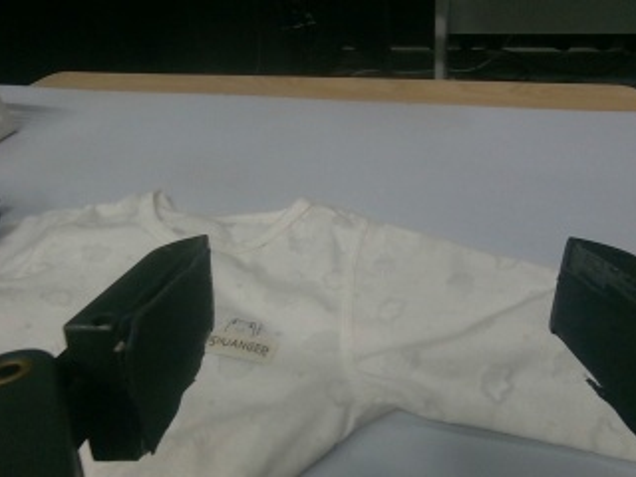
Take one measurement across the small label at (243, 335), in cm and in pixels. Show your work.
True size ≈ 2.0 cm
Edge pixels: (239, 358), (246, 321)
Apparent size = √((246 − 239)² + (358 − 321)²) = 38 px
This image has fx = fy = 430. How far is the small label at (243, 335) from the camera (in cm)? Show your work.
Depth = focal length × true size ÷ apparent size = 430 × 2.0 ÷ 38 = 22.6 cm
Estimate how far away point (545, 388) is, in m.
0.179
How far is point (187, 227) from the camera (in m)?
0.291
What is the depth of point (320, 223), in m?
0.276
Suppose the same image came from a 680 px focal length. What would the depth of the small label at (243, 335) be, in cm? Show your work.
Depth = focal length × true size ÷ apparent size = 680 × 2.0 ÷ 38 = 35.8 cm
